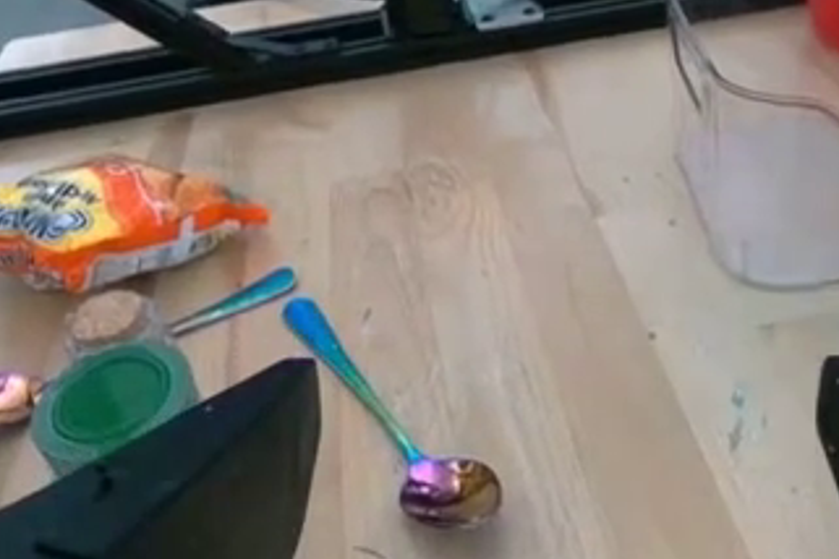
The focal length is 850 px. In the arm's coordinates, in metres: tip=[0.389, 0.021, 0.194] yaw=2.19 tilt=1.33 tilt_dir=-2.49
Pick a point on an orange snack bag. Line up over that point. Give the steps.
Orange snack bag: pixel (92, 223)
Spot straight below the gripper: below the picture
Offset right in the picture ≈ -0.215 m
Offset up in the picture ≈ 0.254 m
Picture right, in the arm's axes = (cos(yaw), sin(yaw)) = (cos(2.19), sin(2.19)) = (-0.580, 0.814)
Picture up, in the arm's axes = (-sin(yaw), cos(yaw)) = (-0.814, -0.580)
Move = offset right × picture right + offset up × picture up = -0.215 × (-0.580, 0.814) + 0.254 × (-0.814, -0.580) = (-0.082, -0.322) m
New position = tip + move = (0.389, 0.021) + (-0.082, -0.322) = (0.307, -0.301) m
Length of the move = √((-0.082)² + (-0.322)²) = 0.332 m
Lined up to begin with (within 0.02 m)? 0.332 ≥ 0.02, so no
